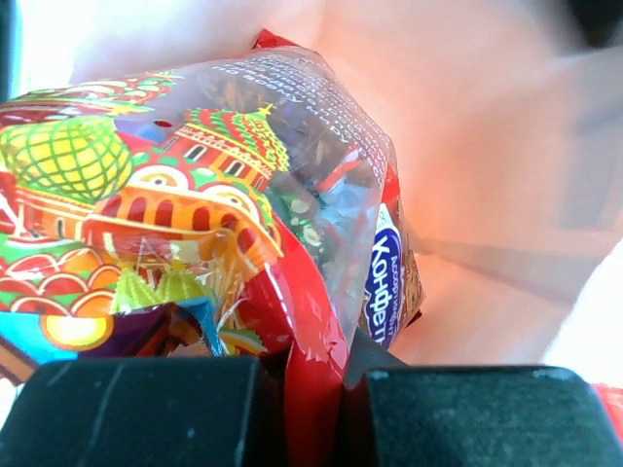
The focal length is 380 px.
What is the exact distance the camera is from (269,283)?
2.98 inches

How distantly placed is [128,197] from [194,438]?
0.211 ft

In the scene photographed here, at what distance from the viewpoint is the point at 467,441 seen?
1.17 inches

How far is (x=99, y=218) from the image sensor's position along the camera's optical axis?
0.080 metres

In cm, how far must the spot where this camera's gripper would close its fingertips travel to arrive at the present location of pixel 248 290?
7.3

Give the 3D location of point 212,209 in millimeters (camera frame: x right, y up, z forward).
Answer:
(-23, 6, 81)

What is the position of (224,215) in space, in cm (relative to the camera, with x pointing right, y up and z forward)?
(-2.0, 0.5, 8.1)

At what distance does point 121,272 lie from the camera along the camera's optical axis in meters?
0.086

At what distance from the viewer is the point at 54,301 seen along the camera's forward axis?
0.083 meters

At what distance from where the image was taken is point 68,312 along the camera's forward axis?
83mm

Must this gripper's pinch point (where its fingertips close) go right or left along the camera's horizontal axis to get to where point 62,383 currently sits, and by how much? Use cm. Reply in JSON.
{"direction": "left", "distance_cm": 2.1}

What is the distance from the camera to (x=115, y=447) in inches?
1.17

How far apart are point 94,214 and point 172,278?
0.84 inches

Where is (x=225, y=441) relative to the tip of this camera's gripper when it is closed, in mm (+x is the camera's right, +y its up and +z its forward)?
(-6, 2, -119)

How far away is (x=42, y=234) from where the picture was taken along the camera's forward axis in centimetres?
8.1

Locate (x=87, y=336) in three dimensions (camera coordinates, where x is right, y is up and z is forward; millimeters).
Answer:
(-51, -21, 84)

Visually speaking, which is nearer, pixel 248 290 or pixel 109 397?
pixel 109 397

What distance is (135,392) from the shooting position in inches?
1.28

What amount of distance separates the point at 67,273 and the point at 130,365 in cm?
6.2

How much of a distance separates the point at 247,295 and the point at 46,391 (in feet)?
0.153

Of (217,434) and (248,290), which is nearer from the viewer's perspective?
(217,434)
